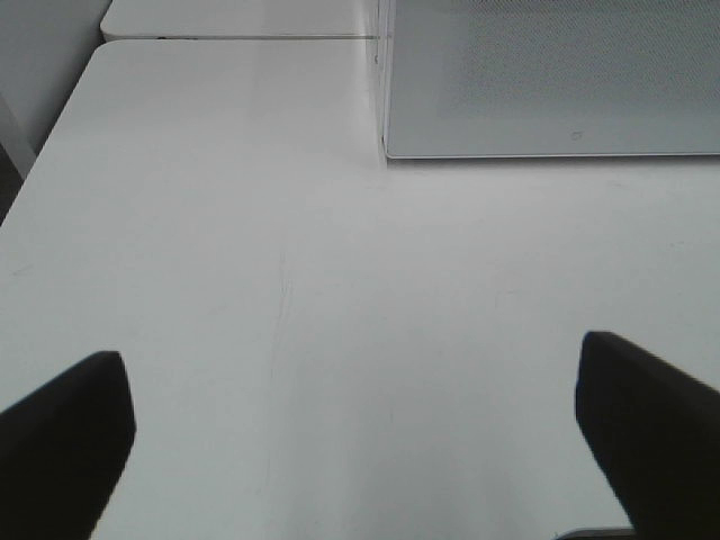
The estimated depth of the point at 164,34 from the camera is 0.713m.
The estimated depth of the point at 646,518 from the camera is 0.099m.
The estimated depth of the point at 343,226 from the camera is 0.495m.
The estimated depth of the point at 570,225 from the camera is 0.495m.
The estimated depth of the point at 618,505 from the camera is 0.345m.
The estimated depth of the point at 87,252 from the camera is 0.477m.
